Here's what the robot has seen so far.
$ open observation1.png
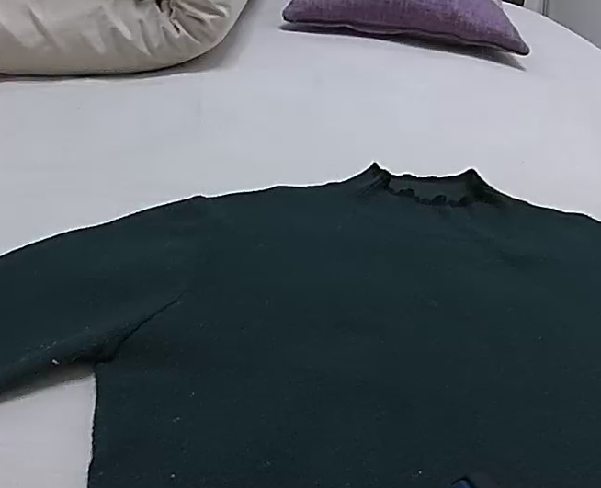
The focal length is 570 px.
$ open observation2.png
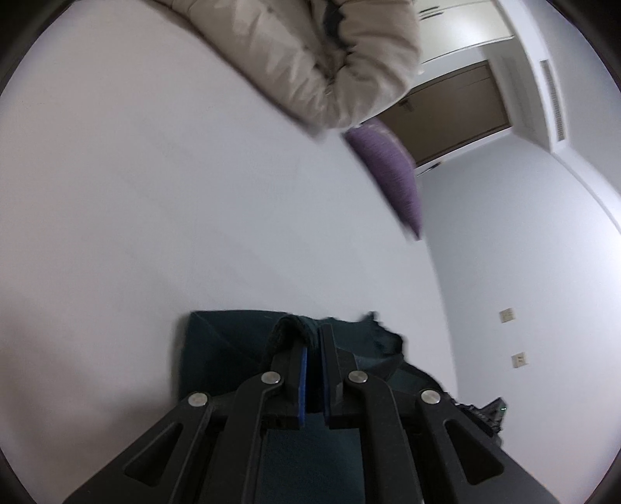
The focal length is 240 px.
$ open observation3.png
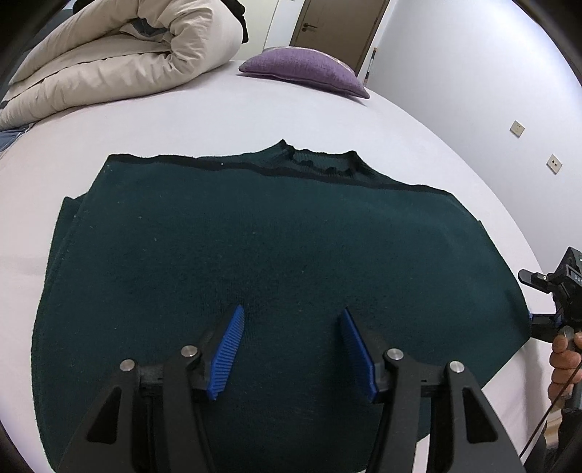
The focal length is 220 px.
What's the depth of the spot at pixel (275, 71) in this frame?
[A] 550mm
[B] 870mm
[A]
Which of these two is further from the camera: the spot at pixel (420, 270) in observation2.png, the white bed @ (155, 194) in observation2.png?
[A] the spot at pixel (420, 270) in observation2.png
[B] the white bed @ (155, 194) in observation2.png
[A]
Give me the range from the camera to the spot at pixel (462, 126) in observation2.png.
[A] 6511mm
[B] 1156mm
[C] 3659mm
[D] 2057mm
[D]
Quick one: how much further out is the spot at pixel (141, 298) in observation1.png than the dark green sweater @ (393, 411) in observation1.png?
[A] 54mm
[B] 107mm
[A]
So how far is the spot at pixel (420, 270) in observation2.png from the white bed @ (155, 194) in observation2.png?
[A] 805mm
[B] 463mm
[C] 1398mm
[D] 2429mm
[A]
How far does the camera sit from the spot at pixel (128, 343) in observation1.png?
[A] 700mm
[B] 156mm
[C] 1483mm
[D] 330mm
[D]
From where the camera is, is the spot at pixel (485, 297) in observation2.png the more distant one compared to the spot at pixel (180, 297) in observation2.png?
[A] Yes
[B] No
[A]
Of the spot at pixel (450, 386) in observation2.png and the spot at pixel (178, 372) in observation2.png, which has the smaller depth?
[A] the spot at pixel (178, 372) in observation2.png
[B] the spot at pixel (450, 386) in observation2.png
[A]
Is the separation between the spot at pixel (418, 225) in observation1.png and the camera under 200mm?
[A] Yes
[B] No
[B]
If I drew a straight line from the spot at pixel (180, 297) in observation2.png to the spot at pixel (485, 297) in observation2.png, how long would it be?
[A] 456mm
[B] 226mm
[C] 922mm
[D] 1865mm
[D]
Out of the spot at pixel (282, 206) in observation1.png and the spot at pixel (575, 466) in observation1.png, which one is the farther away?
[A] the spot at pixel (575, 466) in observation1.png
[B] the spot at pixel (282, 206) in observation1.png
[B]
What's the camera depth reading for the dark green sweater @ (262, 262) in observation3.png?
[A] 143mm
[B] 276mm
[A]
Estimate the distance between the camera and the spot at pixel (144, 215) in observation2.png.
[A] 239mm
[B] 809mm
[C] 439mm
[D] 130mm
[D]
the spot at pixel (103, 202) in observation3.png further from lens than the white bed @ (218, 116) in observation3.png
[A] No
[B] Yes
[A]
